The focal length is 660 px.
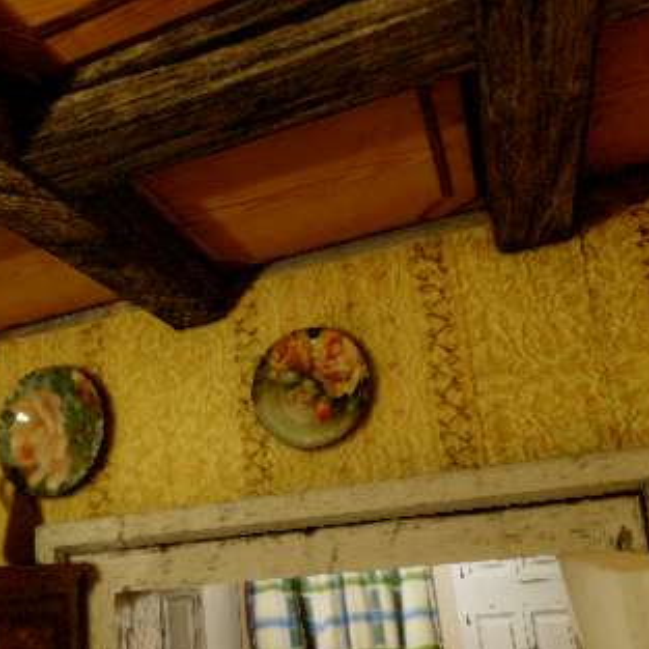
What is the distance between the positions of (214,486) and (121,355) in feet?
1.57

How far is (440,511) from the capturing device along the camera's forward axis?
1420mm

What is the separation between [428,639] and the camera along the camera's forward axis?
12.0ft

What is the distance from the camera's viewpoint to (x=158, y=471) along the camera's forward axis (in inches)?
66.5

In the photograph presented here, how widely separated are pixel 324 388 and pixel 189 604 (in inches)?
107

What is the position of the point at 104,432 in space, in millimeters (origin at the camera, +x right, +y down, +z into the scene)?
(-612, 304, 1772)

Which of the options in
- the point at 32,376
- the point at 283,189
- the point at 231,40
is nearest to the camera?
the point at 231,40

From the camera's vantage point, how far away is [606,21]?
99 cm

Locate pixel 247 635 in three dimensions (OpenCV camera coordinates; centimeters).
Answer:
(-50, 204, 404)

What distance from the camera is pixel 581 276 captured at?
1539mm

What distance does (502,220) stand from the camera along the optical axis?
4.76 feet

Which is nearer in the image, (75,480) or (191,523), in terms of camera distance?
(191,523)

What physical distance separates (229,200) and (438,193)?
47 cm

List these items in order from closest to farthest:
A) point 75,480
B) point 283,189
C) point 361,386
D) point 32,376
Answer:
1. point 283,189
2. point 361,386
3. point 75,480
4. point 32,376

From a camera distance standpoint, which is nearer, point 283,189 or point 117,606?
point 283,189

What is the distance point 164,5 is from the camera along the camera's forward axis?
0.99 m

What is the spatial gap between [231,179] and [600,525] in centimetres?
102

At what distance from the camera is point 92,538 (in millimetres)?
1602

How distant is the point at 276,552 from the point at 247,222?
0.77 m

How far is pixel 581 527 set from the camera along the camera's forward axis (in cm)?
134

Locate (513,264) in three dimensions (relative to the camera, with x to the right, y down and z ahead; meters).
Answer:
(0.42, -0.12, 1.59)

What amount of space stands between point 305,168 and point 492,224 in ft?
1.61

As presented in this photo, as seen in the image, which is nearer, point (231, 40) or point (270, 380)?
point (231, 40)
